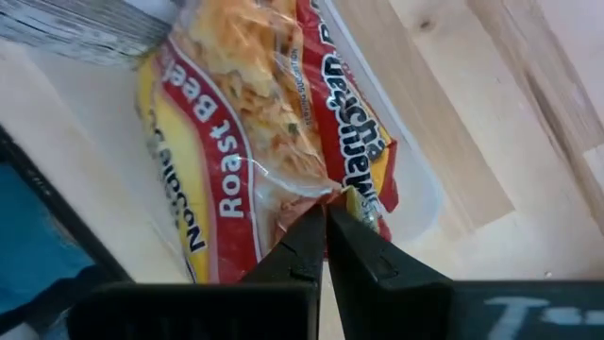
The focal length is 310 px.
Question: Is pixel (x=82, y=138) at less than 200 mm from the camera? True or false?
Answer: false

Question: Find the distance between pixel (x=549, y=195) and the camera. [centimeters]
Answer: approx. 18.3 cm

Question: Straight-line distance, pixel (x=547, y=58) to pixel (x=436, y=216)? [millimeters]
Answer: approx. 107 mm

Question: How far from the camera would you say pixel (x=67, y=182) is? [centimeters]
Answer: approx. 25.2 cm

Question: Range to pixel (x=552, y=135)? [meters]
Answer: approx. 0.173 m

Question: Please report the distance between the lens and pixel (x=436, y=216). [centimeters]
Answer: approx. 20.0 cm

